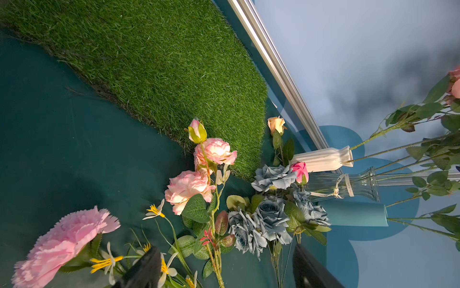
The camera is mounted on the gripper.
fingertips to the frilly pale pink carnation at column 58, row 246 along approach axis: 2 cm.
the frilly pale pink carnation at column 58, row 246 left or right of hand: Left.
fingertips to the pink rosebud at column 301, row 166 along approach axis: 29 cm.
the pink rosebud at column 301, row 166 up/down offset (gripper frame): Down by 12 cm.
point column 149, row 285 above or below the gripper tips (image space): Below.
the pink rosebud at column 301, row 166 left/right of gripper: Right.
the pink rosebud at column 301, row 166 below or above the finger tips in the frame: Above.
